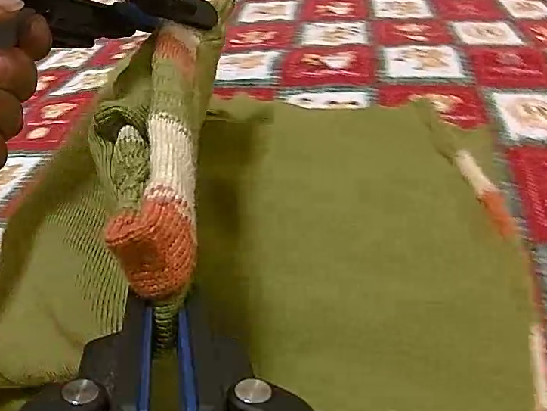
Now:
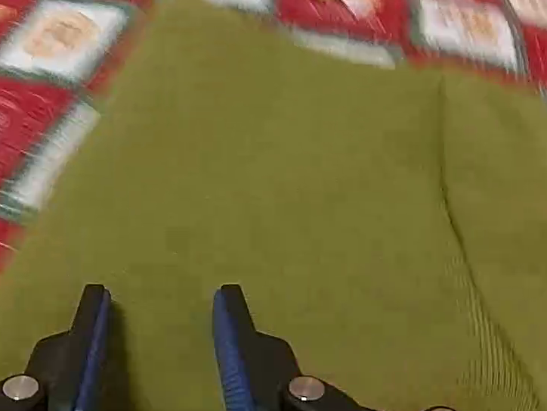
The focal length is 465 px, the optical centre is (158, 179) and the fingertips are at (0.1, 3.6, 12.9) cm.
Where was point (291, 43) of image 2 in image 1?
[288, 102]
